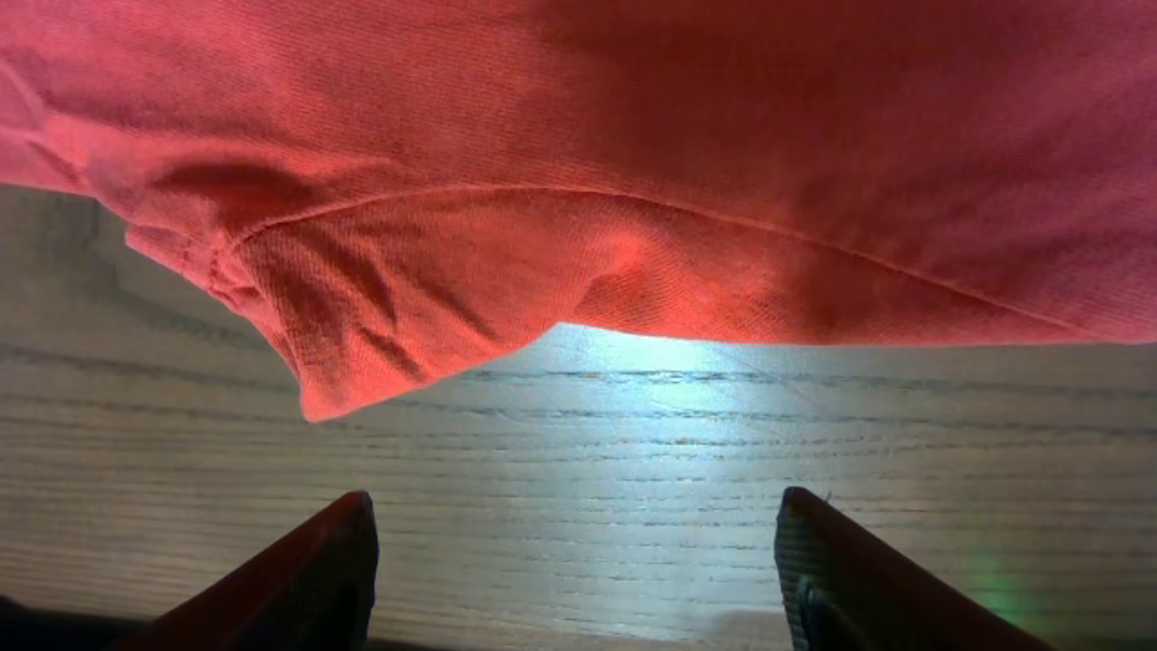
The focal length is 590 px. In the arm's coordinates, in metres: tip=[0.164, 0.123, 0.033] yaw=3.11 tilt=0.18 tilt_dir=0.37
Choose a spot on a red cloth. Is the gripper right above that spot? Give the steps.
Red cloth: at (436, 174)
Where the gripper would land: (608, 370)
Offset right in the image ≈ -0.033 m
Offset up in the image ≈ 0.048 m
Image right, in the arm's axes = (cos(yaw), sin(yaw)) = (cos(3.11), sin(3.11)) = (-1.000, 0.032)
Image up, in the arm's axes = (-sin(yaw), cos(yaw)) = (-0.032, -1.000)
Move = offset right × image right + offset up × image up = -0.033 × (-1.000, 0.032) + 0.048 × (-0.032, -1.000) = (0.031, -0.049) m
Target = tip + move = (0.164, 0.123) + (0.031, -0.049) = (0.195, 0.074) m
Distance to move = √(0.031² + (-0.049)²) = 0.058 m
Lined up (within 0.02 m)? 0.058 ≥ 0.02, so no
